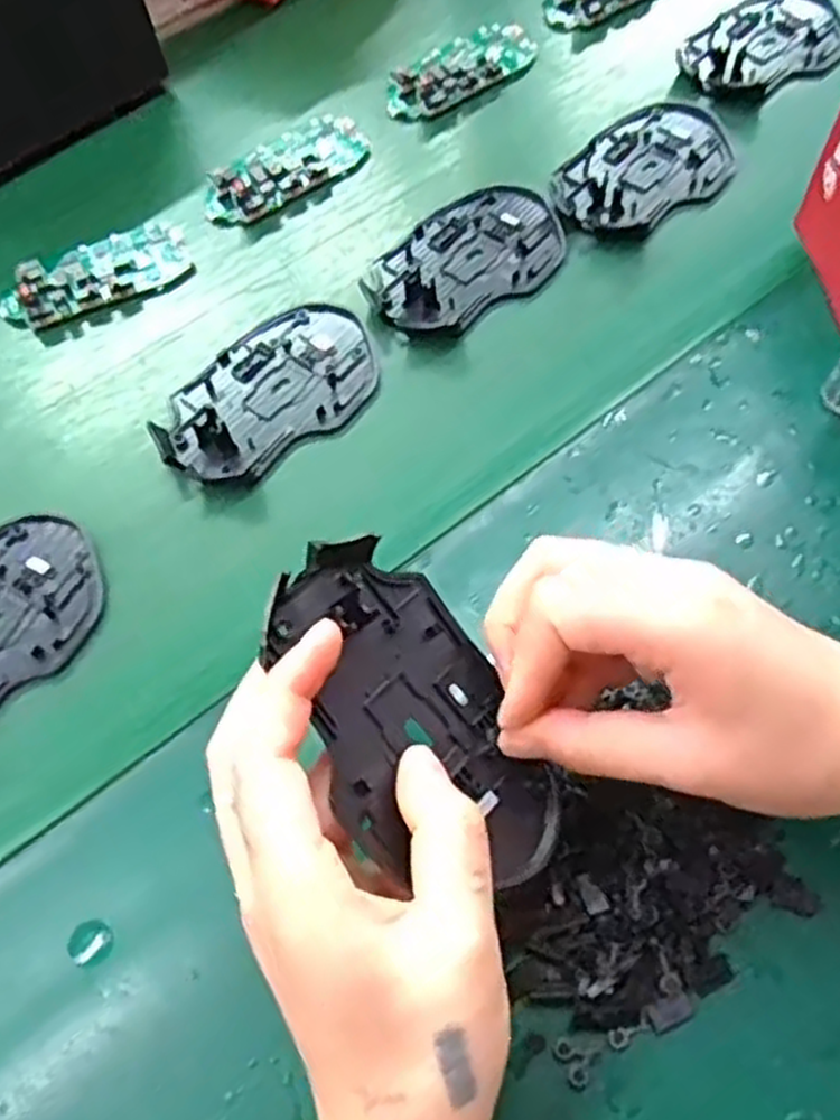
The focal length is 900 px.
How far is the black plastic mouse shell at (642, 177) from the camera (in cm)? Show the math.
Endpoints: (559, 213), (720, 125)
Physical size ≈ 9.9 cm
Apparent size = √((720 - 559)² + (213 - 125)²) = 183 px
Depth = focal length · physical size / apparent size = 900 · 9.9 / 183 = 48.7 cm
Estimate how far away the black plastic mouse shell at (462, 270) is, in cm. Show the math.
Endpoints: (373, 312), (555, 212)
Physical size ≈ 10.5 cm
Apparent size = √((555 - 373)² + (312 - 212)²) = 208 px
Depth = focal length · physical size / apparent size = 900 · 10.5 / 208 = 45.4 cm
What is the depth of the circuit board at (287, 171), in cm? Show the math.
Endpoints: (205, 212), (361, 131)
Physical size ≈ 9.7 cm
Apparent size = √((361 - 205)² + (212 - 131)²) = 176 px
Depth = focal length · physical size / apparent size = 900 · 9.7 / 176 = 49.6 cm
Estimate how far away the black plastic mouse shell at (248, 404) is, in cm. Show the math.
Endpoints: (163, 462), (368, 335)
Physical size ≈ 11.3 cm
Apparent size = √((368 - 163)² + (462 - 335)²) = 241 px
Depth = focal length · physical size / apparent size = 900 · 11.3 / 241 = 42.2 cm
